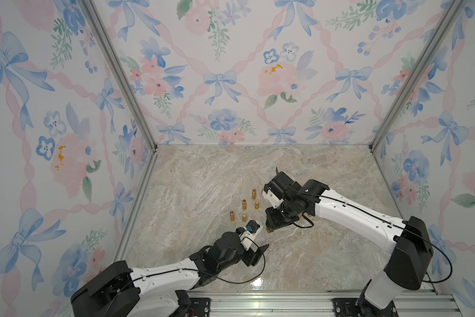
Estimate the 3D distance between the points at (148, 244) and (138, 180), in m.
0.376
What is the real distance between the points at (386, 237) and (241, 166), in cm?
77.5
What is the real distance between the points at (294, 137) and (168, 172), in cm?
66.9
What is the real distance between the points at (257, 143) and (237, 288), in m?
0.726
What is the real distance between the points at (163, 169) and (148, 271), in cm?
70.2
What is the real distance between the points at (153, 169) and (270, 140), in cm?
61.9
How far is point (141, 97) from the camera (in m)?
1.039
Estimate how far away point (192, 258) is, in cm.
62.8
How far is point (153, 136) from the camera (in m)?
1.221
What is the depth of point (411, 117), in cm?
98.6
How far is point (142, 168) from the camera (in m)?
1.188
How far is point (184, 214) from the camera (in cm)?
98.5
